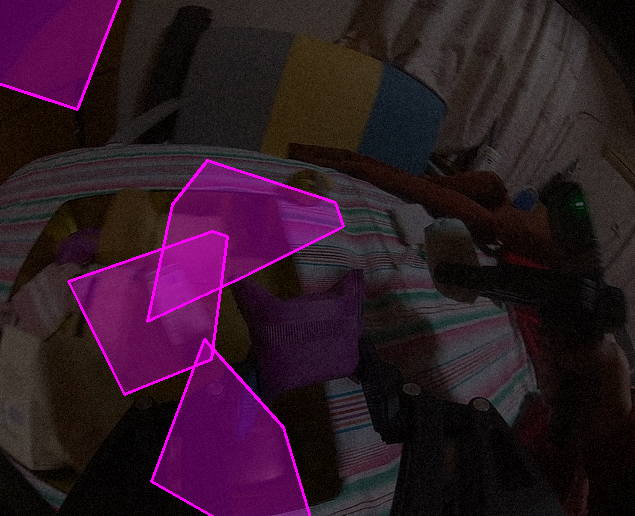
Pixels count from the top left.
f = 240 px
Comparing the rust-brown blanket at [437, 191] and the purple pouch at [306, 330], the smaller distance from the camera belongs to the purple pouch.
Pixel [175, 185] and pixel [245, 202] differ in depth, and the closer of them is pixel [245, 202].
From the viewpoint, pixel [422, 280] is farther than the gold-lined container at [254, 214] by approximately 59 millimeters.
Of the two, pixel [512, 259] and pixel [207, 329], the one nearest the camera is pixel [207, 329].
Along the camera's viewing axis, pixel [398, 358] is 228 millimeters out.
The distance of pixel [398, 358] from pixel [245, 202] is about 229 millimeters.
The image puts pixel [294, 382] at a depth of 91 millimeters.
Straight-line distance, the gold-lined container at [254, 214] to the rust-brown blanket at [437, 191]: 401 millimeters.
